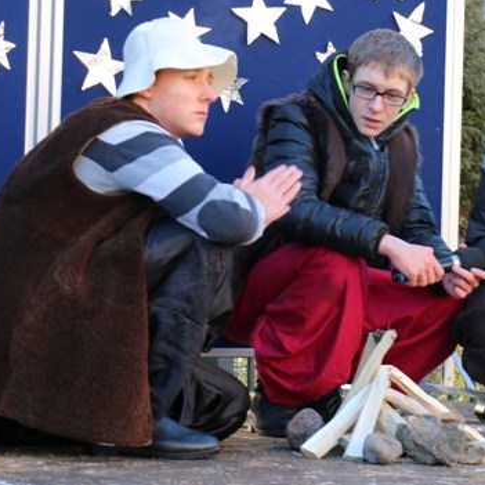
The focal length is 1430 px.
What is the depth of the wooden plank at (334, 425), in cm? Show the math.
Edge pixels: (302, 453), (371, 385)
Actual size ≈ 27.5 cm
Size in pixels = √((371 - 302)² + (453 - 385)²) = 97 px
Depth = focal length × actual size / size in pixels = 1430 × 27.5 / 97 = 405.4 cm
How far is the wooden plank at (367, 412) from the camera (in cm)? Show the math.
Edge pixels: (388, 365), (351, 459)
Actual size ≈ 28.9 cm
Size in pixels = √((388 - 351)² + (459 - 365)²) = 101 px
Depth = focal length × actual size / size in pixels = 1430 × 28.9 / 101 = 409.2 cm
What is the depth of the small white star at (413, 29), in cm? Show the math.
Edge pixels: (424, 1), (420, 57)
Actual size ≈ 21.3 cm
Size in pixels = √((424 - 420)² + (57 - 1)²) = 56 px
Depth = focal length × actual size / size in pixels = 1430 × 21.3 / 56 = 543.9 cm
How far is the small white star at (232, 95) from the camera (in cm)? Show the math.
Edge pixels: (235, 80), (228, 111)
Actual size ≈ 11.7 cm
Size in pixels = √((235 - 228)² + (111 - 80)²) = 32 px
Depth = focal length × actual size / size in pixels = 1430 × 11.7 / 32 = 522.8 cm
